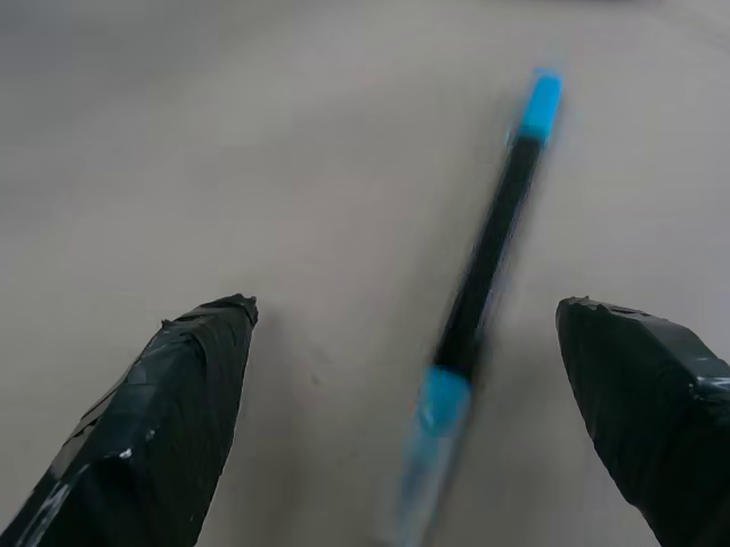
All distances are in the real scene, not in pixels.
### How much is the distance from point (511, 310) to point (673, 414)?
4.7 centimetres

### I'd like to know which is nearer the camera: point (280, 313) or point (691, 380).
point (691, 380)

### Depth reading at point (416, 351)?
10.5 centimetres

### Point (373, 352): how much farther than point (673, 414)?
4.3 centimetres

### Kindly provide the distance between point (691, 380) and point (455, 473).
4.6 centimetres

